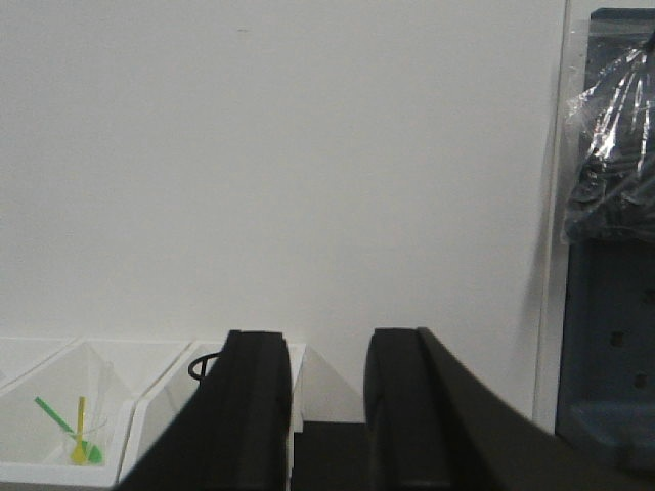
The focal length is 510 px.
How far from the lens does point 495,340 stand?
0.684m

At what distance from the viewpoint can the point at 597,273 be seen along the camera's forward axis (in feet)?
2.075

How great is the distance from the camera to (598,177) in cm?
56.5

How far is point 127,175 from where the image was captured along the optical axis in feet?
2.232

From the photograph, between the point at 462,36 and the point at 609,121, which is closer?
the point at 609,121

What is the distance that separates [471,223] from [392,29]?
0.270m

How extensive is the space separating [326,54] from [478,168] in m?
0.244

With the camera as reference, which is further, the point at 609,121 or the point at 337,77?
the point at 337,77

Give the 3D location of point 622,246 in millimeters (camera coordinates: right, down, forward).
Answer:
(365, 20, 626)

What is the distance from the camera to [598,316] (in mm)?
641

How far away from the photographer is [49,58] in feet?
2.186

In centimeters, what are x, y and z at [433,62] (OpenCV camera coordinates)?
(13.6, -21.2, 64.4)

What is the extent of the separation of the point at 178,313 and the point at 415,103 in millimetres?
427

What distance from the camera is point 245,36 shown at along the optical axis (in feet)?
2.132

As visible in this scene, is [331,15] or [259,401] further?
[331,15]

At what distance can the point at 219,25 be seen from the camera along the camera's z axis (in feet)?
2.132

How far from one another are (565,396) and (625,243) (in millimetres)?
210

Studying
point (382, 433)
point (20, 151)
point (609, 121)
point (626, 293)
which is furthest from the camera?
point (20, 151)

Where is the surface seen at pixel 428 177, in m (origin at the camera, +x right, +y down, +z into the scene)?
(0.134, -0.068, 0.662)

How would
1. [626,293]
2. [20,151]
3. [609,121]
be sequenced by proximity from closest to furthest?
[609,121]
[626,293]
[20,151]

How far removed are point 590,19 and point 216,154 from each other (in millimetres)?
492

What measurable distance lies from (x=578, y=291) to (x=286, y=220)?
0.384 metres

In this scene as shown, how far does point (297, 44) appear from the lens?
2.127ft
